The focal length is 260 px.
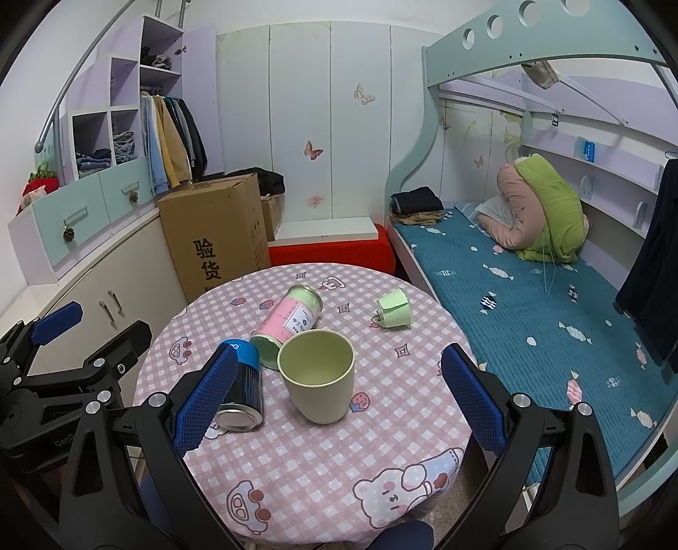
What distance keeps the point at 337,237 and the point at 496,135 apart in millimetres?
1484

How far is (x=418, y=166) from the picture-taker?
1674mm

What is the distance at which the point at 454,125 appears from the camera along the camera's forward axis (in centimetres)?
151.7

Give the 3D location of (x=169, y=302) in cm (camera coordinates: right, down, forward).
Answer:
(-87.0, 15.3, 112.2)

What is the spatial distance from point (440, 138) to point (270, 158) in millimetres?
1197

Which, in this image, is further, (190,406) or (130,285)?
(130,285)

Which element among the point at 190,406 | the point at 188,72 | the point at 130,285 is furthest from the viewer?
the point at 188,72

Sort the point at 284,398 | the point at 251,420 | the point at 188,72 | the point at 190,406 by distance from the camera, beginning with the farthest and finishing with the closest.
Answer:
the point at 188,72
the point at 284,398
the point at 251,420
the point at 190,406

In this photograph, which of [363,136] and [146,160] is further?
[363,136]

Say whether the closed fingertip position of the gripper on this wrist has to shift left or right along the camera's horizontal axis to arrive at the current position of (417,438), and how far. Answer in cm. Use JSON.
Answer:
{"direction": "right", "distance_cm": 9.3}

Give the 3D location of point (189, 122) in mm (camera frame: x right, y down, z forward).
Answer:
(-943, -945, 1237)

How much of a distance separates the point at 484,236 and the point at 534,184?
0.48 m

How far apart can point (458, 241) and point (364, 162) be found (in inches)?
32.45

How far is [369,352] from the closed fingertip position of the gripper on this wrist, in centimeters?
28.2

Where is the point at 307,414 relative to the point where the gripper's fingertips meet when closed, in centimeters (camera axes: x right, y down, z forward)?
(-3.9, 13.2, 14.5)

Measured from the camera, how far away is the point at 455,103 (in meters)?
1.42

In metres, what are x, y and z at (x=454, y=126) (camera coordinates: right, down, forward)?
(0.821, -1.043, 1.520)

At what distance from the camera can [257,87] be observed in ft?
4.40

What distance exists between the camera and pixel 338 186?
1752 mm

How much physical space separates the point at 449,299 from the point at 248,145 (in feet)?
5.07

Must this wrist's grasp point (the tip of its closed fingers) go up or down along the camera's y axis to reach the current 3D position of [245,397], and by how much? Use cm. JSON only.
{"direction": "down", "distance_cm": 10.7}

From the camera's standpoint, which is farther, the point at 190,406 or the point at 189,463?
the point at 189,463

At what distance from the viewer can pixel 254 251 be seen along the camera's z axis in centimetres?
122.4

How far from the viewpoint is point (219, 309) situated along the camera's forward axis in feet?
1.63

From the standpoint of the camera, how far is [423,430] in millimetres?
269

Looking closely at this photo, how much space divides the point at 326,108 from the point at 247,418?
1.73 m

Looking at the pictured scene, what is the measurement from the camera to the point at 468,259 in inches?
47.67
